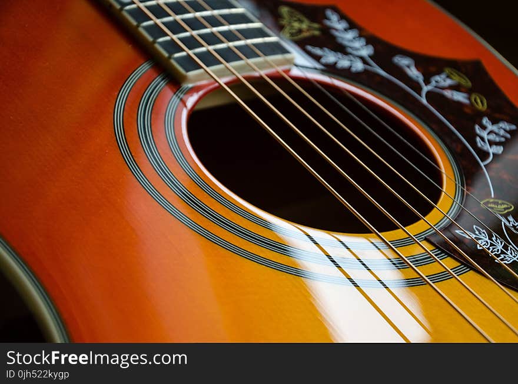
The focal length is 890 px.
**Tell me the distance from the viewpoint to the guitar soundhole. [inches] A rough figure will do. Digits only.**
14

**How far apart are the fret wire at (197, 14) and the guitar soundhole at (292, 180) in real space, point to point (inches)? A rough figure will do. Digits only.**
3

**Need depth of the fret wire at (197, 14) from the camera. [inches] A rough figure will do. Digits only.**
14

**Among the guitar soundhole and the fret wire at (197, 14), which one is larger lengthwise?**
guitar soundhole

